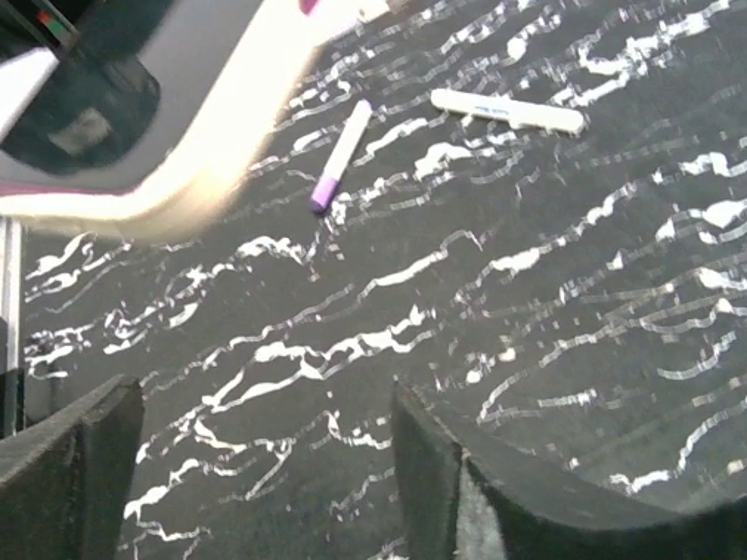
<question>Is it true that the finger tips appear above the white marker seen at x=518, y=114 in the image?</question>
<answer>no</answer>
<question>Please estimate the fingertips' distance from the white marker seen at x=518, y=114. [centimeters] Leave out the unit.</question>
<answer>38.7</answer>
